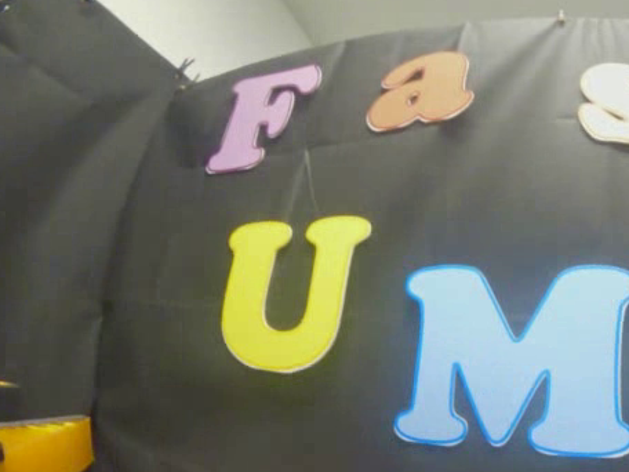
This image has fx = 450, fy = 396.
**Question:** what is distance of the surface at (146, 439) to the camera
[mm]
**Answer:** 721

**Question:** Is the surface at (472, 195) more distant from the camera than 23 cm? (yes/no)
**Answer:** yes

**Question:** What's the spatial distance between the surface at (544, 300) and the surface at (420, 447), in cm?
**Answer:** 26.4

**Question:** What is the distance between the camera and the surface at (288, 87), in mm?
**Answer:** 880

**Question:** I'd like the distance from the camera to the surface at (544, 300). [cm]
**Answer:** 45.6

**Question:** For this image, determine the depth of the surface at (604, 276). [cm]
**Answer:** 43.0

